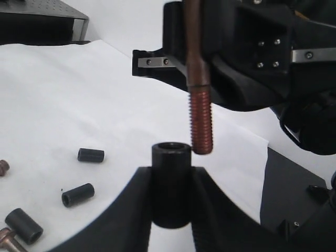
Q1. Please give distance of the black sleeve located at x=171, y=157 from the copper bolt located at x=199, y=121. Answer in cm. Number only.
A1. 2.1

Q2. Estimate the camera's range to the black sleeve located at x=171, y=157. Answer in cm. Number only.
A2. 10.4

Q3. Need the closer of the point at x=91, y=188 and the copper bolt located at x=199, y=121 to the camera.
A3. copper bolt located at x=199, y=121

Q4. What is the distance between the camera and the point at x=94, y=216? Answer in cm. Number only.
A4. 29.8

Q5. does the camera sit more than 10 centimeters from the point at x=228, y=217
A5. no

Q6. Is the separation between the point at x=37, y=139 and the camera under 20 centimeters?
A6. no

